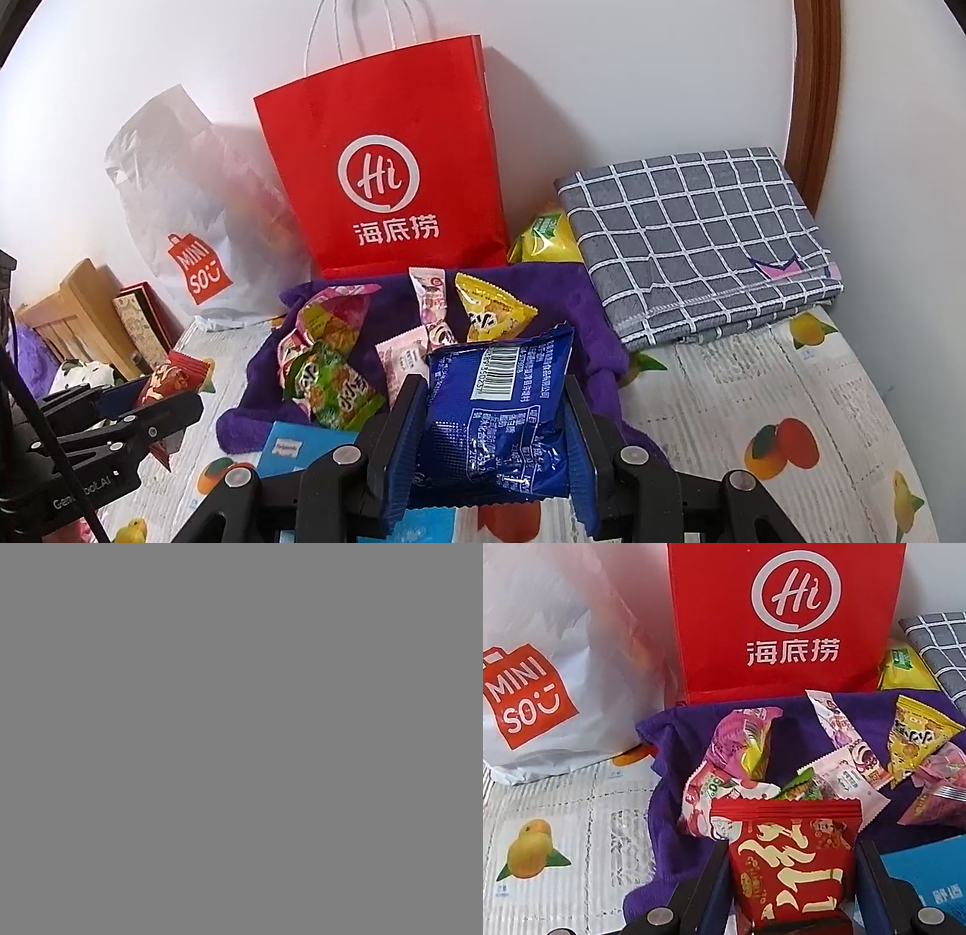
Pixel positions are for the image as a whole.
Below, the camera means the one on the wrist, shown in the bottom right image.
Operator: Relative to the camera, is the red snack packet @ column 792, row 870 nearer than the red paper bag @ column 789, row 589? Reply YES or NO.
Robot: YES
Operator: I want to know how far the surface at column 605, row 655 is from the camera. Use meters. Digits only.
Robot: 0.294
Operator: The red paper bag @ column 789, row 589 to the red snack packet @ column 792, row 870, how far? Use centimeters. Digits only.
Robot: 27.0
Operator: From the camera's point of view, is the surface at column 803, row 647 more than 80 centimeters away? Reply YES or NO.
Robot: NO
